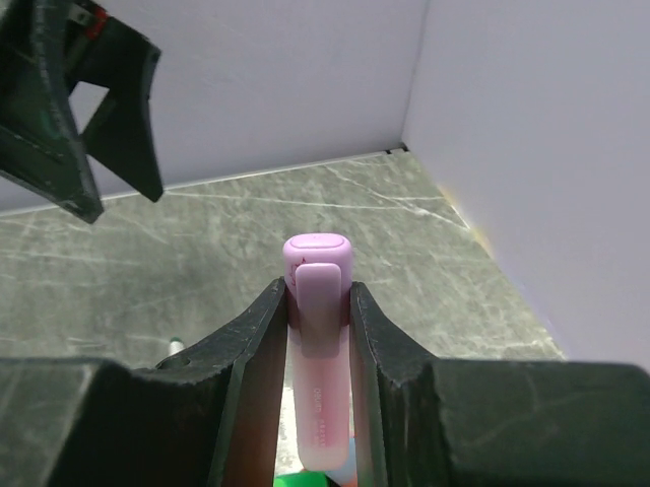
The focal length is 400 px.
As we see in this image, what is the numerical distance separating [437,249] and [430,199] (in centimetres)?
9.2

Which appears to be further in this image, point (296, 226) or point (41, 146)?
point (296, 226)

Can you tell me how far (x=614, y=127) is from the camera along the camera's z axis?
0.302 metres

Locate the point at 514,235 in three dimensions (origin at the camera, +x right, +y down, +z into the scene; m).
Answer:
(0.199, -0.006, 0.435)

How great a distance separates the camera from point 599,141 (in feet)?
1.038

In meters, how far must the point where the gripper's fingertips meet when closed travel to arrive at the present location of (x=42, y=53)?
0.190

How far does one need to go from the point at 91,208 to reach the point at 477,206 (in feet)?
1.347

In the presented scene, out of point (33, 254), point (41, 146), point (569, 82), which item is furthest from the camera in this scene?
point (33, 254)

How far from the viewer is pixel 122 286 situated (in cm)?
42.6

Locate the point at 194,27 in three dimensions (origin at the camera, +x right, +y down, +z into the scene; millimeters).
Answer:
(-163, -252, 467)

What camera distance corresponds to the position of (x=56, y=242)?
46.9cm

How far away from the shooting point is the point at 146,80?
310 mm

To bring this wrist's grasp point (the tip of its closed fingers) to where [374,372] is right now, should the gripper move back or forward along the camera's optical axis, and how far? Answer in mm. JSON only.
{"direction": "back", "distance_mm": 81}

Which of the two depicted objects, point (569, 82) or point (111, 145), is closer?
point (111, 145)

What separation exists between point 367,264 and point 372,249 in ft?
0.080

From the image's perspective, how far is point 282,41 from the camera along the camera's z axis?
1.664 ft

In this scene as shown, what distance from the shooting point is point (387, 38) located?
0.544 meters

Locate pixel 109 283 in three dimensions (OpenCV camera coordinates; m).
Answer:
(-0.241, 0.046, 0.428)

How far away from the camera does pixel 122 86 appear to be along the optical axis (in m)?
0.305

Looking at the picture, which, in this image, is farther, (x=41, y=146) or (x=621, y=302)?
(x=621, y=302)

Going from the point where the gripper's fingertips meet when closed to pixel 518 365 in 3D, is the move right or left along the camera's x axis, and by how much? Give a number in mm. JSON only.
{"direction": "right", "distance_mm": 21}

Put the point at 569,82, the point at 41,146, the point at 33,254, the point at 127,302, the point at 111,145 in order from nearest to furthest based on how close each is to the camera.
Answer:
1. the point at 41,146
2. the point at 111,145
3. the point at 569,82
4. the point at 127,302
5. the point at 33,254

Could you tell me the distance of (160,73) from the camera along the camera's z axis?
48.9 centimetres

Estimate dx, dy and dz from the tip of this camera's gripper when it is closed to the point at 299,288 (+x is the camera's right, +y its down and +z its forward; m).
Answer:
(-0.006, -0.003, -0.017)

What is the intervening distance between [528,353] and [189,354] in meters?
0.377

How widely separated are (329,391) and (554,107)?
0.335m

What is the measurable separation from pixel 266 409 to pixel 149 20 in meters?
0.495
